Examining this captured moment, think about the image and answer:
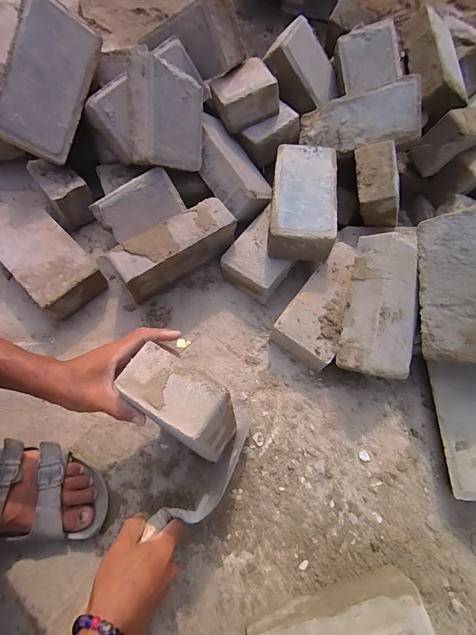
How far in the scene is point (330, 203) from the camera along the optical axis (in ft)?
1.68

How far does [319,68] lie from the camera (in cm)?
62.4

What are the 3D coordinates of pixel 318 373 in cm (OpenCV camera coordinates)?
(13.8, 9.5, 53.5)

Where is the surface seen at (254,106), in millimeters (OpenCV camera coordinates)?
(30, -382, 566)

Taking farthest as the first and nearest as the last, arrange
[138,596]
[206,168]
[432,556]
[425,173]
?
[425,173] > [206,168] > [432,556] > [138,596]

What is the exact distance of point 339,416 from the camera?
50.6 centimetres

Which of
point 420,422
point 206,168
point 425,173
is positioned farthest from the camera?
point 425,173

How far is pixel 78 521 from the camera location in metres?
0.42

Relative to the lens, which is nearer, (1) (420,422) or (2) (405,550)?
(2) (405,550)

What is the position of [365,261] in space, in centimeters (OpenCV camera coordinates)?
(19.4, -8.6, 47.6)

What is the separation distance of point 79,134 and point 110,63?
13.8 cm

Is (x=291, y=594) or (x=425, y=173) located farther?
(x=425, y=173)

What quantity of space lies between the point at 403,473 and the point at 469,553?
126mm

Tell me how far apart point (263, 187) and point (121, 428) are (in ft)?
1.59

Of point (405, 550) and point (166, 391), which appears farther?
point (405, 550)

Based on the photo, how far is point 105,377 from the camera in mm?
336

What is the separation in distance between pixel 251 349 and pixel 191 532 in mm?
283

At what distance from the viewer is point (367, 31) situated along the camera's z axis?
1.918 ft

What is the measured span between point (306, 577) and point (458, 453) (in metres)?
0.27

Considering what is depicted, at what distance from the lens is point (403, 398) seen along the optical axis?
52.7 centimetres

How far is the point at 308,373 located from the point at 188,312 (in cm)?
23.8

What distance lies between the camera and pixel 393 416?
20.03 inches

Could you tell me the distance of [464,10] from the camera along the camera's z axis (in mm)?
1021
